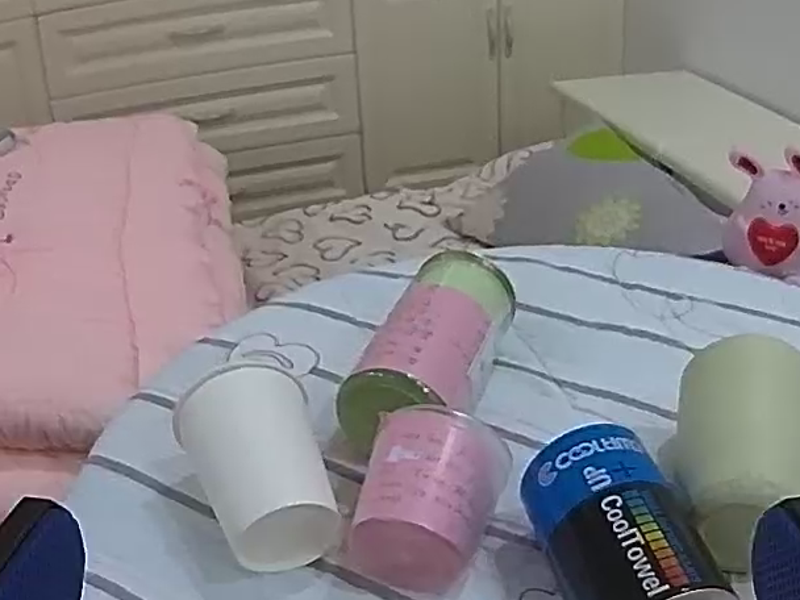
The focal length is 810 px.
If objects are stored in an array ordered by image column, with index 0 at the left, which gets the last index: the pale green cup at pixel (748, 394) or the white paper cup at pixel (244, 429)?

The pale green cup

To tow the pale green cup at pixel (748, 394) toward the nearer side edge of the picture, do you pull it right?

Yes

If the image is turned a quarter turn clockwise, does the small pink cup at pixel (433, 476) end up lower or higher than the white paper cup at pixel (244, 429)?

Lower

